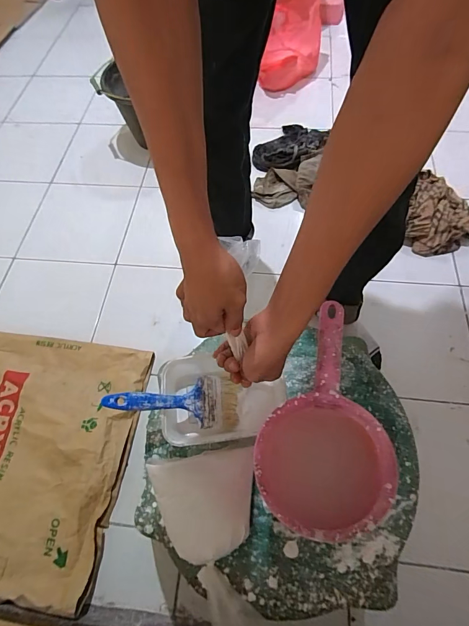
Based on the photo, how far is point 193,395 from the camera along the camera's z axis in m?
0.49

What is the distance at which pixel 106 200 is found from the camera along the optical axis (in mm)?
1197

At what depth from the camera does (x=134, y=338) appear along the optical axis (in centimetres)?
93.5

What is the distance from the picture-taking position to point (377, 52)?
251mm

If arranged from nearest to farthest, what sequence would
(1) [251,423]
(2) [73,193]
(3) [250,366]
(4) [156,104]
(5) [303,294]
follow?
(4) [156,104]
(5) [303,294]
(3) [250,366]
(1) [251,423]
(2) [73,193]

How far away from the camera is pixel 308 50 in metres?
1.25

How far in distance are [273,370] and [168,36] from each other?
0.34m

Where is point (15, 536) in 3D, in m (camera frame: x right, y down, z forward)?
(-0.422, 0.431, 0.679)

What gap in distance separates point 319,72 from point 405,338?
112.6cm

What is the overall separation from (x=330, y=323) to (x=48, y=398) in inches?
26.45

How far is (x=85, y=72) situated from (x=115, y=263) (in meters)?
1.23

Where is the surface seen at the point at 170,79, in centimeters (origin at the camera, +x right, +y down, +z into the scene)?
(-5.3, -19.2, 28.9)

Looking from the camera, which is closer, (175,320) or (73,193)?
(175,320)

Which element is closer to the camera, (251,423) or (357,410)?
(357,410)

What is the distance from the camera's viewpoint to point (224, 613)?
0.39m

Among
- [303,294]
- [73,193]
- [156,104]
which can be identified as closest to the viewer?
[156,104]

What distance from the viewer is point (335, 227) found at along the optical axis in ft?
1.00

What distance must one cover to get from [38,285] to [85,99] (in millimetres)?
889

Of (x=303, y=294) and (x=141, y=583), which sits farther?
(x=141, y=583)

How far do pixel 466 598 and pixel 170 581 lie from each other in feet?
1.68

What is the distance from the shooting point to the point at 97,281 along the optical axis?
1083mm

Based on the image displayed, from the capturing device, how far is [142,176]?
1.11 meters

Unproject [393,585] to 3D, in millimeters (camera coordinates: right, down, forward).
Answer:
(189, 324, 419)
